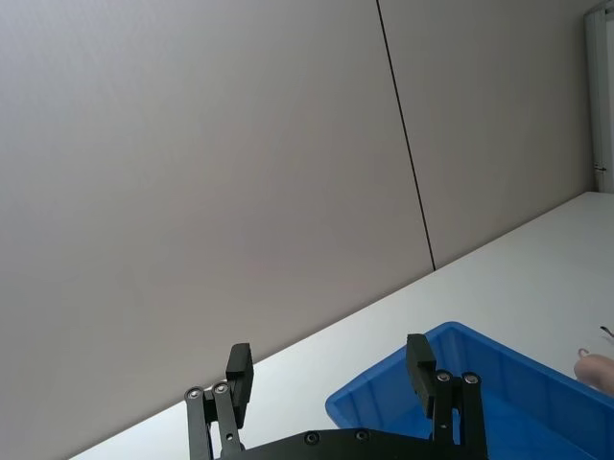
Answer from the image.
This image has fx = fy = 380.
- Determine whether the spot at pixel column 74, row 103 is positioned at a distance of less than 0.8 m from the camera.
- yep
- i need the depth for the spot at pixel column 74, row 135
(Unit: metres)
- 0.437 m
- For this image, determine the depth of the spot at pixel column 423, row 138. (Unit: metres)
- 0.626 m
